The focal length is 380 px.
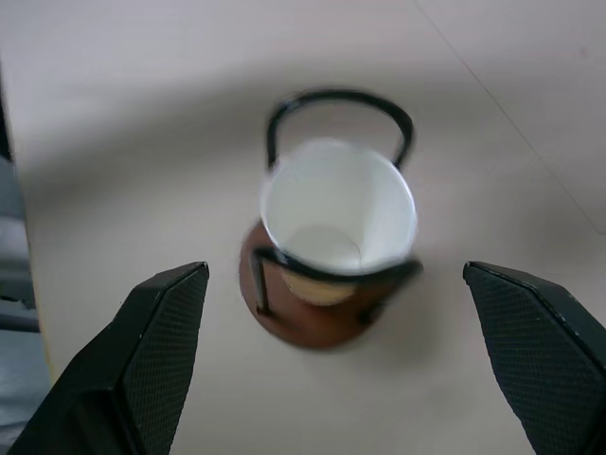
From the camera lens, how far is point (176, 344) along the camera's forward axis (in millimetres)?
79

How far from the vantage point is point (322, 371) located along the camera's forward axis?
234 mm

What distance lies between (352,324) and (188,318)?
6.77 inches

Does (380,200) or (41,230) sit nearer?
(380,200)

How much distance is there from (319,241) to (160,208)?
0.12 m

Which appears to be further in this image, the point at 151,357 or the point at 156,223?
the point at 156,223

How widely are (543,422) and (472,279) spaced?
0.04 meters

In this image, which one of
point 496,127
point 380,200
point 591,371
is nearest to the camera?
point 591,371

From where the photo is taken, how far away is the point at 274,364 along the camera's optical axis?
0.23m

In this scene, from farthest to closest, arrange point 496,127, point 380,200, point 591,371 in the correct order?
point 496,127, point 380,200, point 591,371

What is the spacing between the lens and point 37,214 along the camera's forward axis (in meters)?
0.27

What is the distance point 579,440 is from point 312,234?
0.19 meters

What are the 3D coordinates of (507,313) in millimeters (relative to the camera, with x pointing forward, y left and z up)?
(84, -48, -19)

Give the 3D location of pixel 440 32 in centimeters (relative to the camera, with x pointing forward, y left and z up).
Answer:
(36.3, -14.0, 19.1)

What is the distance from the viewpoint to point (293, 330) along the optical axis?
0.791 feet

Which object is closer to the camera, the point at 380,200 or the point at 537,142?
the point at 380,200

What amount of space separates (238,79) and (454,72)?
198 millimetres

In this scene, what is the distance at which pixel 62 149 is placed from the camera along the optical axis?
0.29 metres

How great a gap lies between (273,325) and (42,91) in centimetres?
27.2

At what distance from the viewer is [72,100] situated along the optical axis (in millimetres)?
306

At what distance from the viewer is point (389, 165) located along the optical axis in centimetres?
17.6

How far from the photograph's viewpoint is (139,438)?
0.204ft

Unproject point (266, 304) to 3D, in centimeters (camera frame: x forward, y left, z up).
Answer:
(24.4, 2.0, -5.0)
